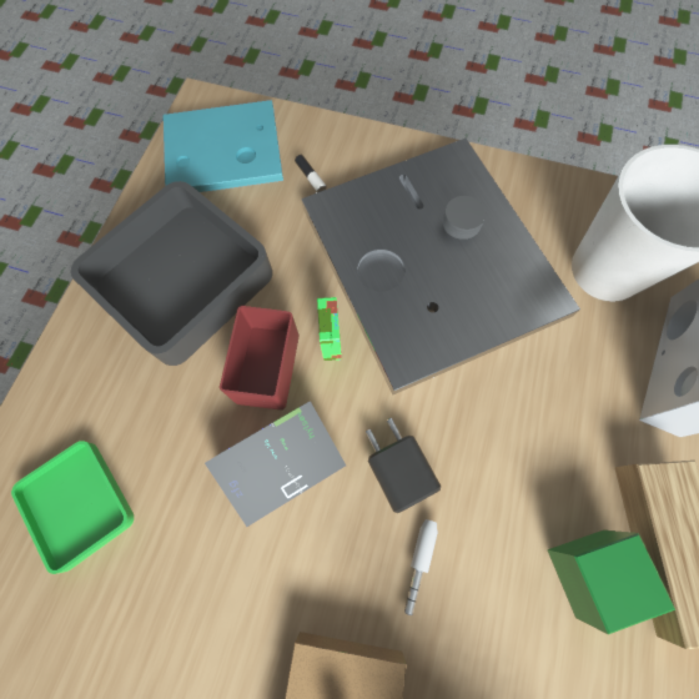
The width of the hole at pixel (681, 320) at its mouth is 0.04 m.
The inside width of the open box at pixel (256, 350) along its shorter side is 0.04 m.
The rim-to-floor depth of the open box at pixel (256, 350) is 0.04 m.
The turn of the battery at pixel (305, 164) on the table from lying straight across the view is 57 deg.
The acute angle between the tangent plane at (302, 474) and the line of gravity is 58 deg.
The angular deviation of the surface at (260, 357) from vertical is 90 deg.
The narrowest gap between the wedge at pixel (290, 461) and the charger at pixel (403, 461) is 0.02 m.
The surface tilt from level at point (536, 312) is 0 deg.
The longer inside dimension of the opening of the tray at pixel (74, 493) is 0.07 m.
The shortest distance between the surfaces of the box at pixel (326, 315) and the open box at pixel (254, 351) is 0.02 m.
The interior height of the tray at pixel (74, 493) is 0.01 m.
